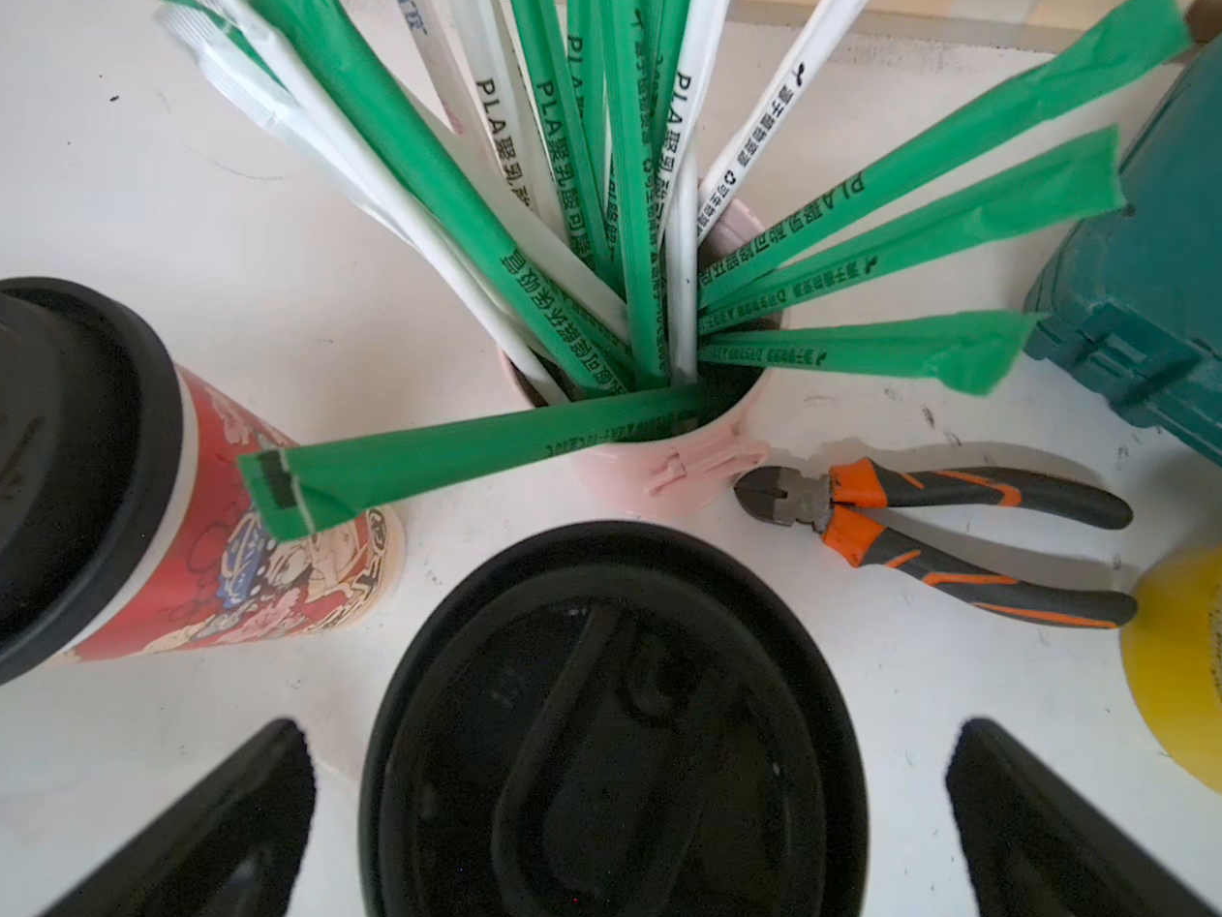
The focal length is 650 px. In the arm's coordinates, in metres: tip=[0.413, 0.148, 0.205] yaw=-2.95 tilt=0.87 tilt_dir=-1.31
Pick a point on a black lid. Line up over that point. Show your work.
Black lid: pixel (613, 810)
Where the gripper would land: (632, 755)
Offset right in the picture: about -0.003 m
Offset up in the picture: about -0.007 m
Picture right, in the arm's axes = (cos(yaw), sin(yaw)) = (cos(-2.95), sin(-2.95)) = (-0.982, -0.190)
Picture up, in the arm's axes = (-sin(yaw), cos(yaw)) = (0.190, -0.982)
Move = offset right * picture right + offset up * picture up = -0.003 * (-0.982, -0.190) + (-0.007) * (0.190, -0.982) = (0.002, 0.007) m
New position = tip + move = (0.413, 0.148) + (0.002, 0.007) = (0.415, 0.155) m
Distance to move = sqrt(0.002^2 + 0.007^2) = 0.007 m
Lined up already (within 0.02 m)? 0.007 < 0.02, so yes
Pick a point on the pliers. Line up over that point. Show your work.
Pliers: pixel (787, 500)
Where the gripper would land: (632, 755)
Offset right in the picture: about 0.055 m
Offset up in the picture: about 0.080 m
Picture right, in the arm's axes = (cos(yaw), sin(yaw)) = (cos(-2.95), sin(-2.95)) = (-0.982, -0.190)
Picture up, in the arm's axes = (-sin(yaw), cos(yaw)) = (0.190, -0.982)
Move = offset right * picture right + offset up * picture up = 0.055 * (-0.982, -0.190) + 0.080 * (0.190, -0.982) = (-0.039, -0.089) m
New position = tip + move = (0.413, 0.148) + (-0.039, -0.089) = (0.374, 0.059) m
Distance to move = sqrt((-0.039)^2 + (-0.089)^2) = 0.097 m
Lined up already (within 0.02 m)? 0.097 >= 0.02, so no
